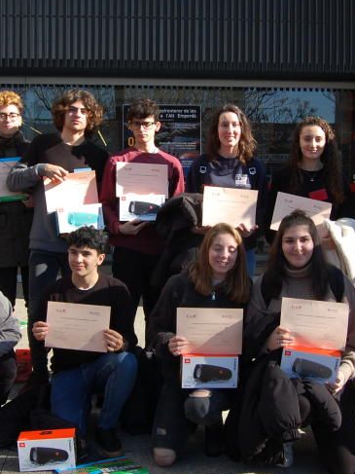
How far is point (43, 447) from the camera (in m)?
3.66
